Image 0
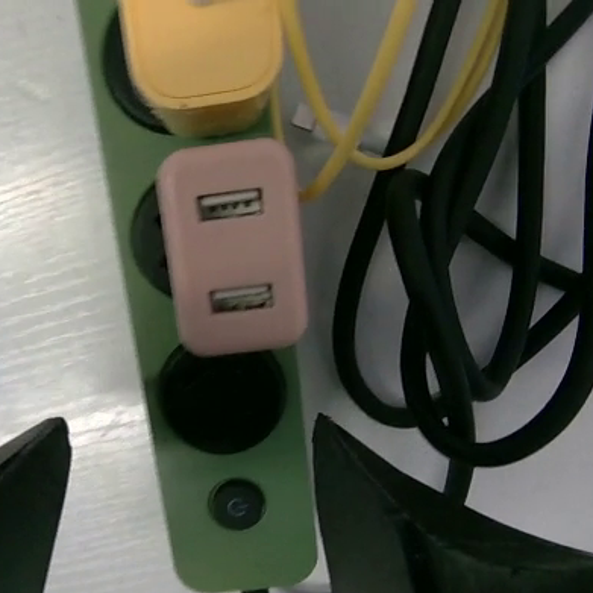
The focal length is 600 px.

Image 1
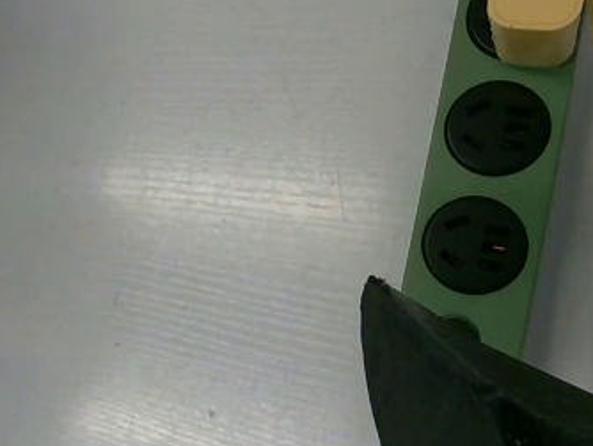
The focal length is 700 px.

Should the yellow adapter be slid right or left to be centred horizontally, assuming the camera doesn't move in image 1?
Left.
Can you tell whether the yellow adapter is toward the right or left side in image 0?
Left.
